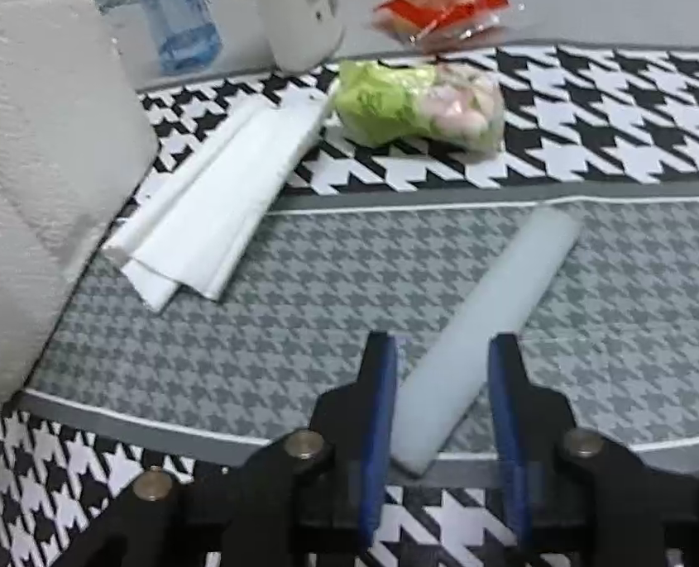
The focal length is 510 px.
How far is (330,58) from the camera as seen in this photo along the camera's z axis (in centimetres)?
30.3

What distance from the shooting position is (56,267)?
0.713ft

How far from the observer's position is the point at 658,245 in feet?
0.55

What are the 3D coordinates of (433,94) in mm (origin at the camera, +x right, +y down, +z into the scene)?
(34, -80, 202)

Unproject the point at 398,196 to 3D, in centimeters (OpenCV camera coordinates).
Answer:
(2.1, -3.7, 21.5)

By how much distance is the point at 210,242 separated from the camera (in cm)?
21.3

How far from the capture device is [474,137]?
20.5cm

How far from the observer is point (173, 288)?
209mm

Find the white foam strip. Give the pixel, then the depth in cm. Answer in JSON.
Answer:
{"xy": [488, 307], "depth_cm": 16.3}

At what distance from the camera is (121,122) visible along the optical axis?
0.806ft

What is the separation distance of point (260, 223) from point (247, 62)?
16.3 cm

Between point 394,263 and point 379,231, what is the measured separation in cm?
1.9

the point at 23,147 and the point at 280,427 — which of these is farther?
the point at 23,147

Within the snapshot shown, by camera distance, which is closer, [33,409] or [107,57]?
[33,409]

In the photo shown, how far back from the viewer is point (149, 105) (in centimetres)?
32.6

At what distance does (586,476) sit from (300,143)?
0.19 meters

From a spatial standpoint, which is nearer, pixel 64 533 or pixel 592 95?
pixel 64 533

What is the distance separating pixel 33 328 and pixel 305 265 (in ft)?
0.45
